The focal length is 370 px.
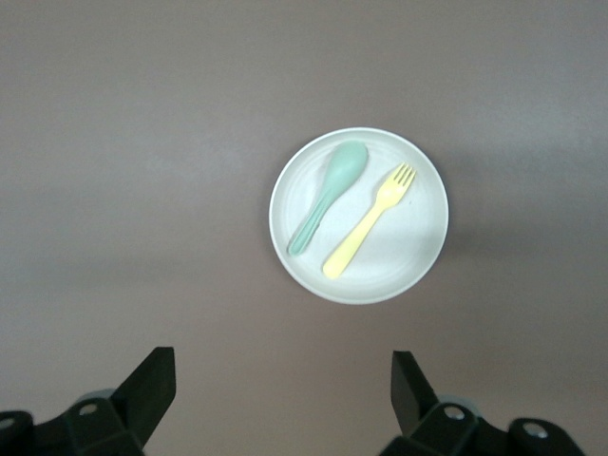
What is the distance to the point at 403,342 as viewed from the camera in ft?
1.510

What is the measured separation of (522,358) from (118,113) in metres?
0.574

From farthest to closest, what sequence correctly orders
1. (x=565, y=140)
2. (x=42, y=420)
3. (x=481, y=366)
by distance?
(x=42, y=420) > (x=481, y=366) > (x=565, y=140)

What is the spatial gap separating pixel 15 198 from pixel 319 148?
0.386 meters

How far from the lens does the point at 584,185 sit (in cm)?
41.2

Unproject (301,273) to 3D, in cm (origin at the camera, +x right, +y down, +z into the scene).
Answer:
(-0.6, 4.9, 44.2)

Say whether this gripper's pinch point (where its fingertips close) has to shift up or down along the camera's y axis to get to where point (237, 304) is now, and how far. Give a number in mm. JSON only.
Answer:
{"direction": "down", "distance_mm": 29}

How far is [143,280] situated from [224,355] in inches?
5.58

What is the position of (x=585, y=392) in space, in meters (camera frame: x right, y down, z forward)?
(0.347, 0.200, 0.455)

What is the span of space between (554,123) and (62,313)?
0.644 metres

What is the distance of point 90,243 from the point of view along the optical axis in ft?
1.518

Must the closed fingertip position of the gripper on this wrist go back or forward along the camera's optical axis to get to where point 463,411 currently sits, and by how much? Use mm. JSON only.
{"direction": "back", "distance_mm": 58}

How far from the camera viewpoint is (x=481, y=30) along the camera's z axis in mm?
391

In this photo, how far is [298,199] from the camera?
43.5 centimetres

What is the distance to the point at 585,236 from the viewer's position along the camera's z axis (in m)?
0.422

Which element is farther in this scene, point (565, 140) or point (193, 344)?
point (193, 344)

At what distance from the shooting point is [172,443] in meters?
0.507

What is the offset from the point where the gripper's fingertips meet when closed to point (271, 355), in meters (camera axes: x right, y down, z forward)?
(-0.036, 0.097, 0.310)

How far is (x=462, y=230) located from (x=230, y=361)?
1.094 ft

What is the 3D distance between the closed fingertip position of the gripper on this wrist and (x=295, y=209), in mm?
288

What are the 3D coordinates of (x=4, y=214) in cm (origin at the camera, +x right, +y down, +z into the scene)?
(-38.4, -2.3, 46.3)

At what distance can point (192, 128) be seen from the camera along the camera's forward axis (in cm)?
43.0

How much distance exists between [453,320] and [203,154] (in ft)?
1.191

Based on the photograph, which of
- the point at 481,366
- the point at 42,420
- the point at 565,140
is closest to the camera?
the point at 565,140

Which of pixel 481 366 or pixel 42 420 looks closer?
pixel 481 366

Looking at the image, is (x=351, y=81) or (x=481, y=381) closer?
(x=351, y=81)

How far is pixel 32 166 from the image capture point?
0.450m
